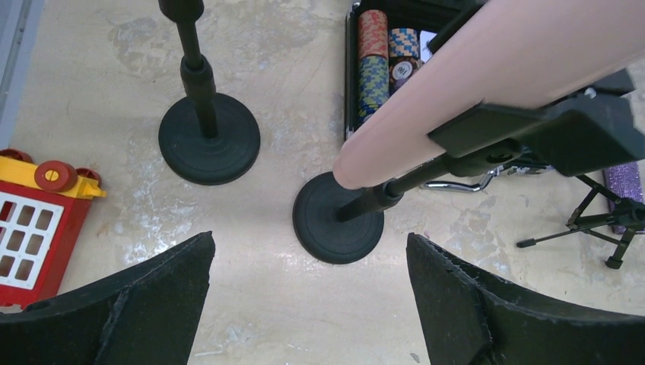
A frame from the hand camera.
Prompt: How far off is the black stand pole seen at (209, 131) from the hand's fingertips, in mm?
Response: 239mm

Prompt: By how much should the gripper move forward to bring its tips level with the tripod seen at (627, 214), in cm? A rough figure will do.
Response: 15cm

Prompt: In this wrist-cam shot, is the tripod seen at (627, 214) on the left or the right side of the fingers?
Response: right

